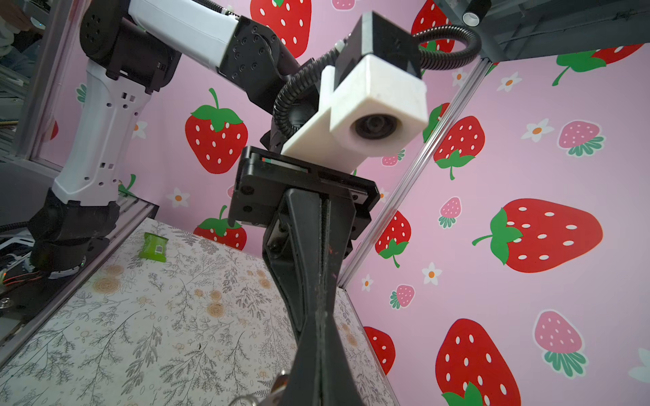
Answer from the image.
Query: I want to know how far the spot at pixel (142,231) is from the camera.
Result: Somewhere near 58.6 cm.
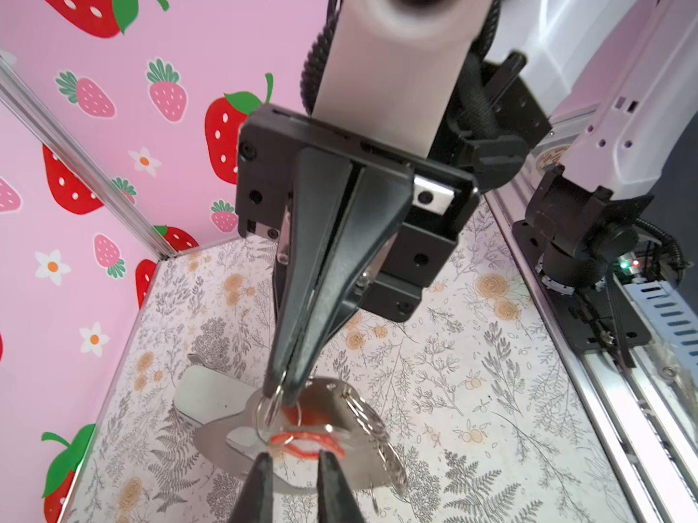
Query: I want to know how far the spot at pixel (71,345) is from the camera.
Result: Somewhere near 51.3 cm.
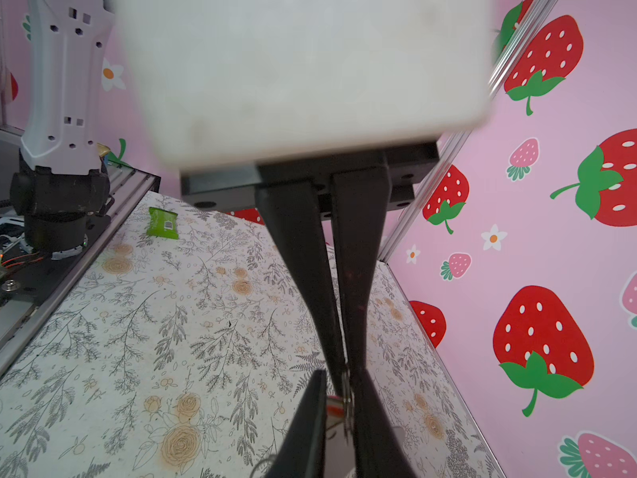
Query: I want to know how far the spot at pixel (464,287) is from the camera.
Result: Somewhere near 66.2 cm.
